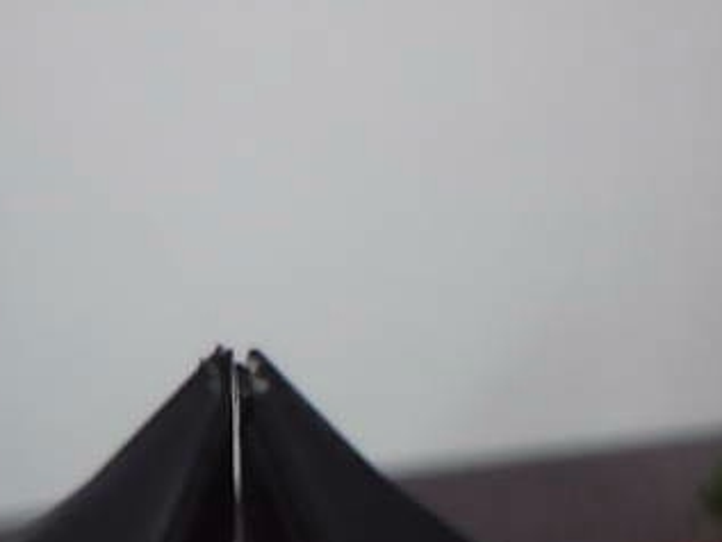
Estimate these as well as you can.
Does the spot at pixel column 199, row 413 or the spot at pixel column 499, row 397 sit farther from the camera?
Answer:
The spot at pixel column 499, row 397
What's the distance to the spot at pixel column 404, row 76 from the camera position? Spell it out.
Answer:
Eighty centimetres
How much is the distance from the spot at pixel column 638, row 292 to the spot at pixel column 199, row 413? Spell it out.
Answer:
Eighty centimetres
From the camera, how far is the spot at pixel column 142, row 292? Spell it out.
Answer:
Eighty centimetres
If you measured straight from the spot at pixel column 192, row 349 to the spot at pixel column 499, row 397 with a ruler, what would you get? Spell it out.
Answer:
Twenty-five centimetres
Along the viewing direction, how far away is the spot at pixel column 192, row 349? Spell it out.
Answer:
Eighty-two centimetres
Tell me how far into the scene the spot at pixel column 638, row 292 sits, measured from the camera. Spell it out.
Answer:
Eighty-seven centimetres
